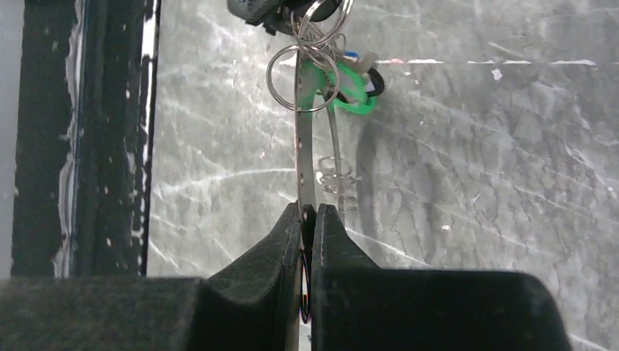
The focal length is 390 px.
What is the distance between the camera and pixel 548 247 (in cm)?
25.3

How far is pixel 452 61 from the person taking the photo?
0.266 meters

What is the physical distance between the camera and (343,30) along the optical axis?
0.281 metres

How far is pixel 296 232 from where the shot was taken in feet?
0.368

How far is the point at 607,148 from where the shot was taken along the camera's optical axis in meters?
0.246

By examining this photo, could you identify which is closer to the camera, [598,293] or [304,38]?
[304,38]

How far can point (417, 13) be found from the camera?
10.67 inches

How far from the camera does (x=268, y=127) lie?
293 mm

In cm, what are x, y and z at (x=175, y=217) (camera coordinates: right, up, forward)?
(-10.3, -3.2, 30.7)

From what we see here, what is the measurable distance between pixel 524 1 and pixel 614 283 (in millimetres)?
198

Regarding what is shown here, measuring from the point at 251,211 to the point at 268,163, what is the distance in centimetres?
3.8

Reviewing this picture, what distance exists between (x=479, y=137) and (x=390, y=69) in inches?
3.09

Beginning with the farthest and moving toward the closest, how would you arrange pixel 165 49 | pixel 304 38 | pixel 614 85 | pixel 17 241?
pixel 17 241 > pixel 165 49 > pixel 614 85 > pixel 304 38

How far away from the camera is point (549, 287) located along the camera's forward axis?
25.3cm

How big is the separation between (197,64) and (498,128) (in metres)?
0.227

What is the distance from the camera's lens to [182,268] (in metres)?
0.306

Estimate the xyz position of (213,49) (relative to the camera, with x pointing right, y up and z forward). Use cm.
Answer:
(-7.3, 9.7, 30.2)

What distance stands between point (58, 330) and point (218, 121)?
278 millimetres

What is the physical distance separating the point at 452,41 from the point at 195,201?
22.2 cm

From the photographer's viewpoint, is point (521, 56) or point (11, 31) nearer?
point (521, 56)

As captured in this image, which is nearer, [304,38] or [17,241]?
[304,38]

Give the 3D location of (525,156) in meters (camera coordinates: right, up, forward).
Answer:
(0.147, 0.013, 0.256)

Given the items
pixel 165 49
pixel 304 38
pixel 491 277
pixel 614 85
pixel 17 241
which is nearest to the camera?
pixel 491 277
